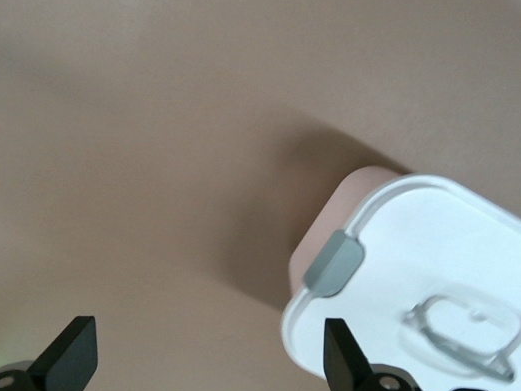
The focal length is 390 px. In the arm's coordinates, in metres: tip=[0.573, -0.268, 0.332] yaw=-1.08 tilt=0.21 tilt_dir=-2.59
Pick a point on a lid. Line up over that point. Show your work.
Lid: pixel (443, 290)
Where the gripper would land: (221, 162)
Offset right in the picture ≈ 0.212 m
Offset up in the picture ≈ -0.095 m
Picture right, in the arm's axes = (cos(yaw), sin(yaw)) = (cos(-1.08), sin(-1.08)) = (0.471, -0.882)
Picture up, in the arm's axes = (-sin(yaw), cos(yaw)) = (0.882, 0.471)
Move = offset right × picture right + offset up × picture up = 0.212 × (0.471, -0.882) + (-0.095) × (0.882, 0.471) = (0.016, -0.232) m
Goal = tip + move = (0.573, -0.268) + (0.016, -0.232) = (0.589, -0.500) m
Distance to move = √(0.016² + (-0.232)²) = 0.233 m
Lined up already (within 0.02 m)? 0.233 ≥ 0.02, so no
